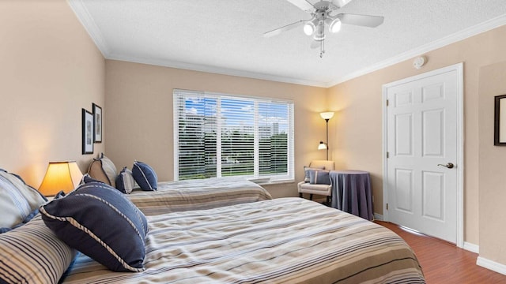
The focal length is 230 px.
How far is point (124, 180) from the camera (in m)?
2.562
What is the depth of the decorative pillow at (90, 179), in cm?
141.5
